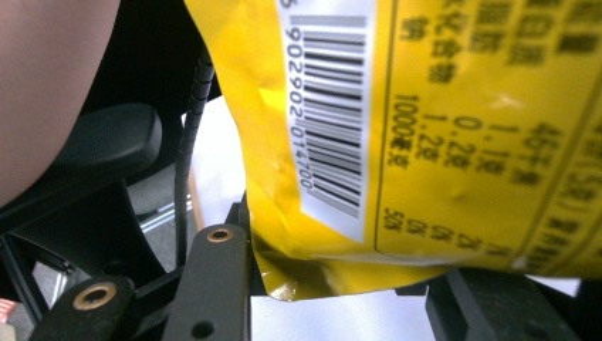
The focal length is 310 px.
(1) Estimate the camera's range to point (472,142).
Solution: I'd estimate 5.3 cm.
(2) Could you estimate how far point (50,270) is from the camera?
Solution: Approximately 108.5 cm.
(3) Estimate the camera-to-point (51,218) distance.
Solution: About 25.1 cm from the camera.
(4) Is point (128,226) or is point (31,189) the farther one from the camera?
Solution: The more distant is point (128,226).
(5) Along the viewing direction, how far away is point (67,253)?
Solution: It's 28.4 cm away.
